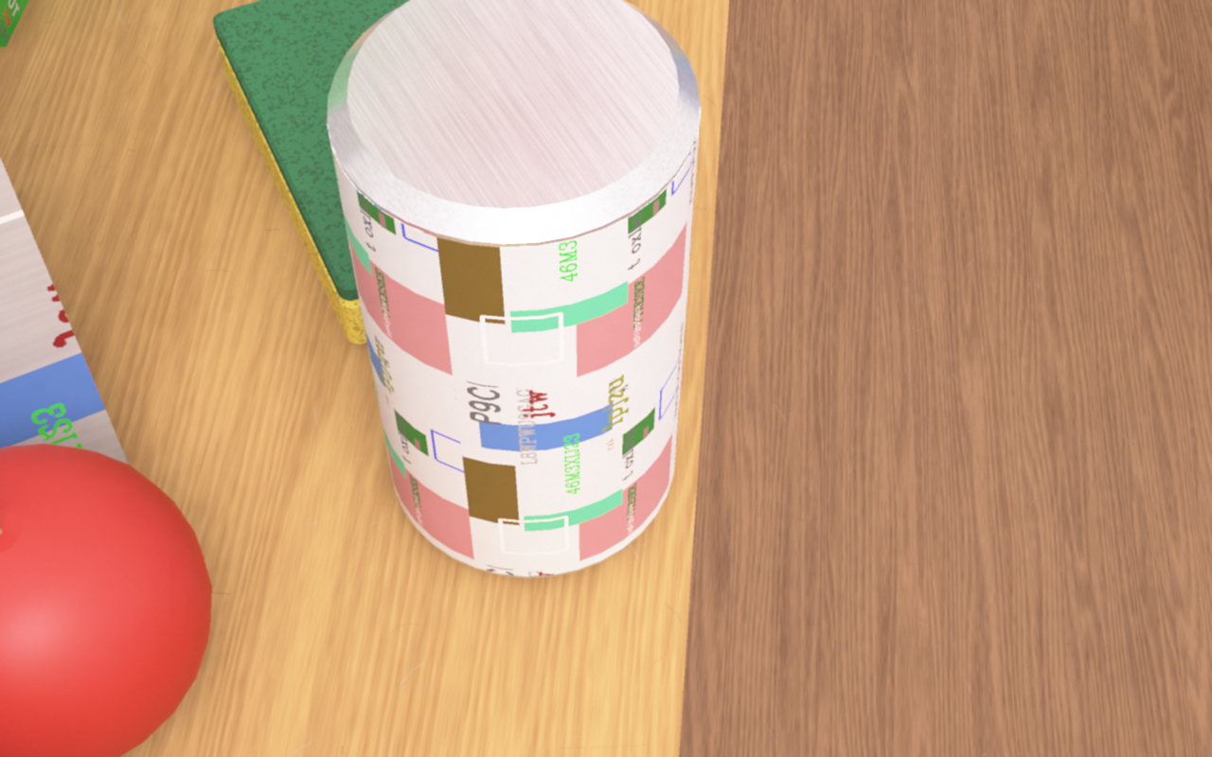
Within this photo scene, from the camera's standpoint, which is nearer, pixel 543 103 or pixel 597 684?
pixel 543 103

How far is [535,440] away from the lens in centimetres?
32.4

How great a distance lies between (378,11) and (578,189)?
189 millimetres

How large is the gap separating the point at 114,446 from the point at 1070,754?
1.030m

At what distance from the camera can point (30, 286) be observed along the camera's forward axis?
1.091 feet

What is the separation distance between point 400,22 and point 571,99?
37 millimetres

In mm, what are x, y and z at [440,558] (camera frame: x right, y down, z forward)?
(-37, 41, 376)

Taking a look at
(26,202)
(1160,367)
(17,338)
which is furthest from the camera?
(1160,367)

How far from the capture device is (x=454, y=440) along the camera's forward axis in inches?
12.95

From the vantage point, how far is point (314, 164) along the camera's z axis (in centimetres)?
41.3

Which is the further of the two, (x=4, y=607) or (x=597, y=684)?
(x=597, y=684)

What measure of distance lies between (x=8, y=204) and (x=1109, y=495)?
121.3cm

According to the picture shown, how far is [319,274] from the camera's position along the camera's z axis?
0.417m

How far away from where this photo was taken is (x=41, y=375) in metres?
0.353

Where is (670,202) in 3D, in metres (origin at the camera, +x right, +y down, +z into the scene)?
(0.011, -0.031, 0.290)

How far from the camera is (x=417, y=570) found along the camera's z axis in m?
0.374

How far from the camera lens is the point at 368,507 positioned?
38.4 cm

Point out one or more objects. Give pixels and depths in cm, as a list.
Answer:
- can [522, 267]: 28.1 cm
